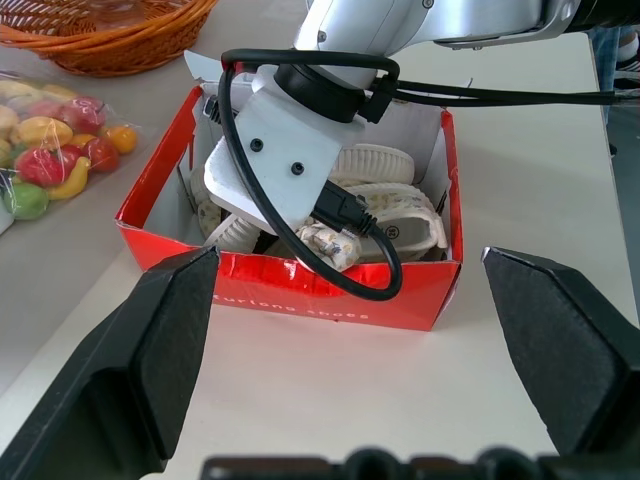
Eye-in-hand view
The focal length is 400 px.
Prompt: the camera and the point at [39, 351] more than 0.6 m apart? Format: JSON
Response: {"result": false}

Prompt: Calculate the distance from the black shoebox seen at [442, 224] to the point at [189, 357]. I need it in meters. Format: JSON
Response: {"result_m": null}

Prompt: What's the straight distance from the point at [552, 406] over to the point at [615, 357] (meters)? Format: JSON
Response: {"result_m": 0.019}

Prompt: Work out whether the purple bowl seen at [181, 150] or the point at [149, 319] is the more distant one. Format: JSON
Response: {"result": null}

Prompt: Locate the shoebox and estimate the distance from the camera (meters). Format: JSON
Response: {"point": [300, 284], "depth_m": 0.228}

